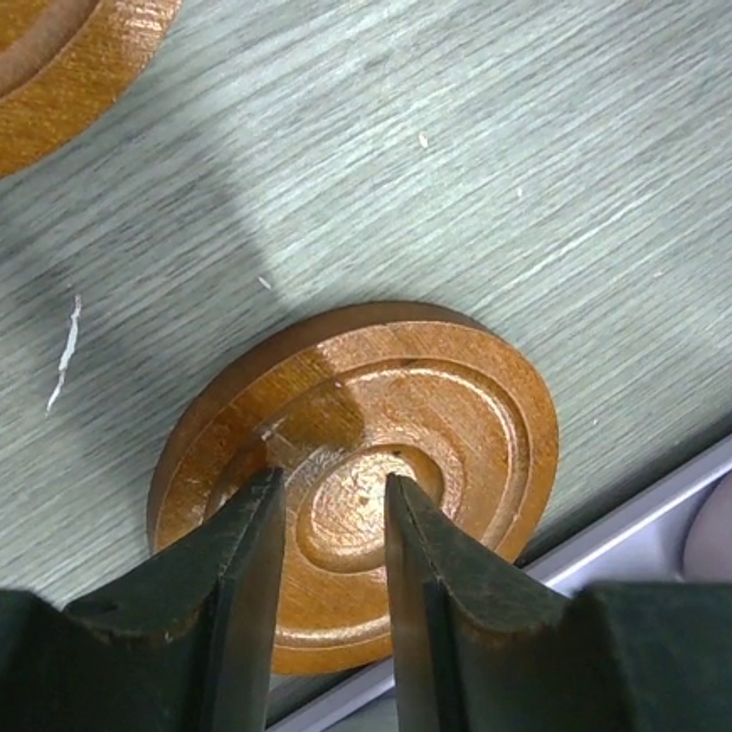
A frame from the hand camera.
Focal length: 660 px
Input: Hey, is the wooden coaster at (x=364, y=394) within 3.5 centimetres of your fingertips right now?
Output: yep
